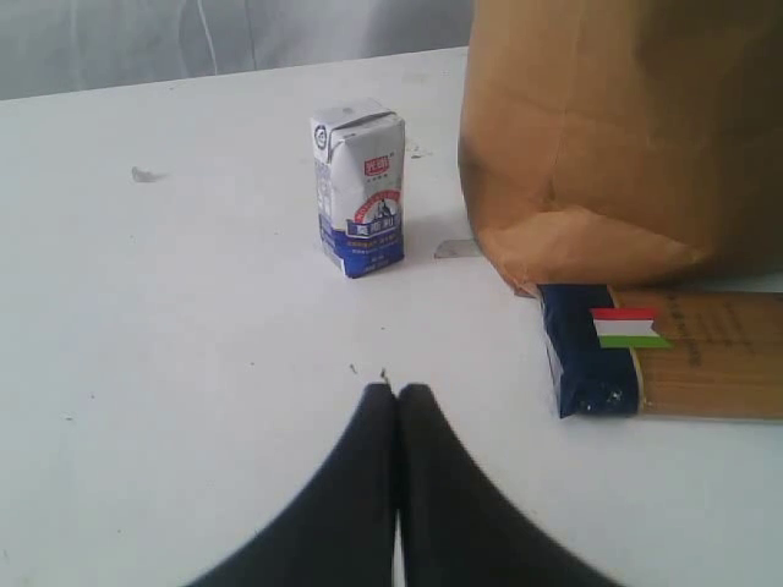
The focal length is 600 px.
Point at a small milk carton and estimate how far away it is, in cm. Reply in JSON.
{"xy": [361, 188], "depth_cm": 35.3}
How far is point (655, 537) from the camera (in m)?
0.254
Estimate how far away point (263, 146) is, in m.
0.543
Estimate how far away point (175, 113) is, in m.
0.595
